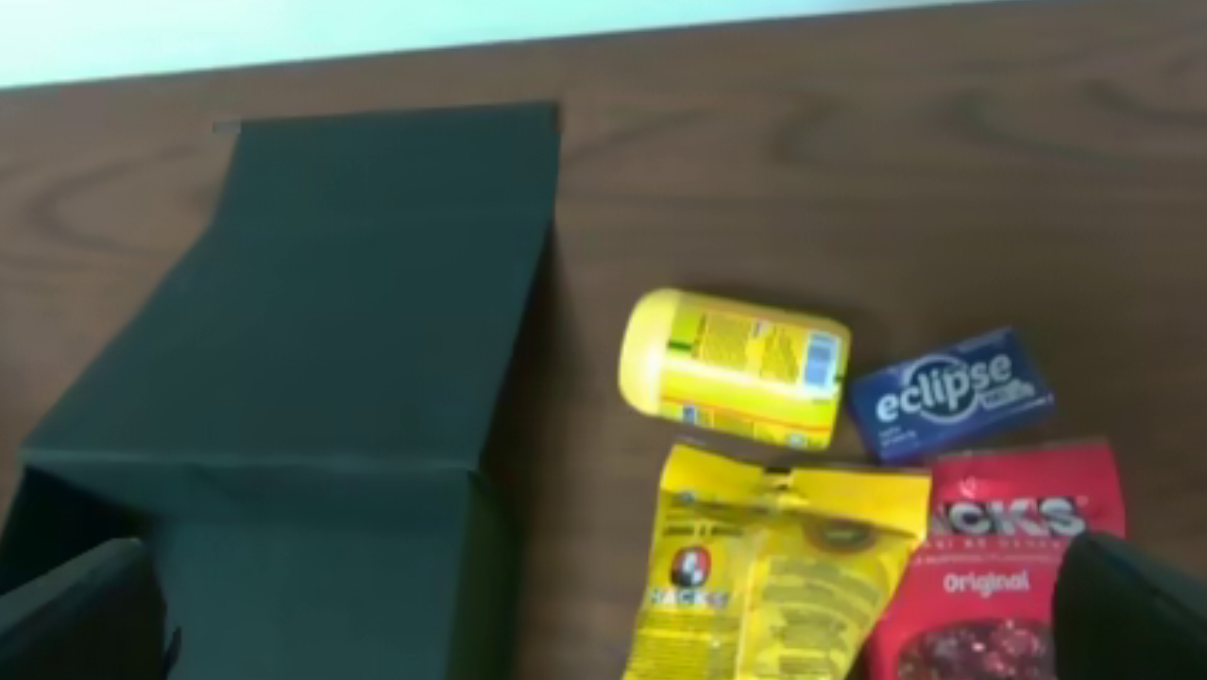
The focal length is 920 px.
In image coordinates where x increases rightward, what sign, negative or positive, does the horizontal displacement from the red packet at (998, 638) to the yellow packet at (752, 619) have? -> Negative
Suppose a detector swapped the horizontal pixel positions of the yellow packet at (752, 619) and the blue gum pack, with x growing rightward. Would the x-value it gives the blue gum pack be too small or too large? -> Too small
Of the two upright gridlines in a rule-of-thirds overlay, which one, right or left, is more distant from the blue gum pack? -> Left
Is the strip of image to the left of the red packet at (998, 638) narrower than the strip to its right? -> No
